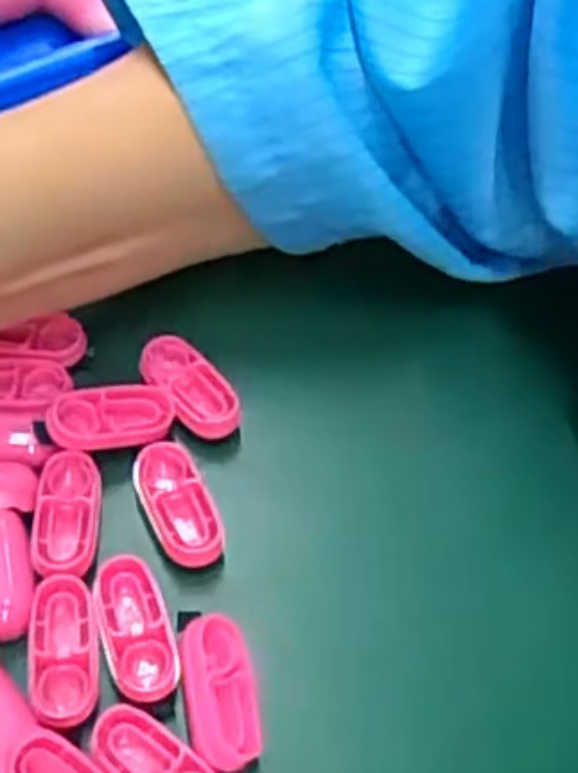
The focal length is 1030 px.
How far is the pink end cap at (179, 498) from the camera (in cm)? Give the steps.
Endpoints: (149, 445), (208, 567)
Actual span ~ 3.4 cm
Apparent span = sqrt((208 - 149)**2 + (567 - 445)**2) = 136 px
Distance from the camera = focal length * actual span / apparent span = 1030 * 3.4 / 136 = 25.8 cm
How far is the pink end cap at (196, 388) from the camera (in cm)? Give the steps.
Endpoints: (150, 339), (233, 435)
Actual span ~ 3.4 cm
Apparent span = sqrt((233 - 150)**2 + (435 - 339)**2) = 127 px
Distance from the camera = focal length * actual span / apparent span = 1030 * 3.4 / 127 = 27.6 cm
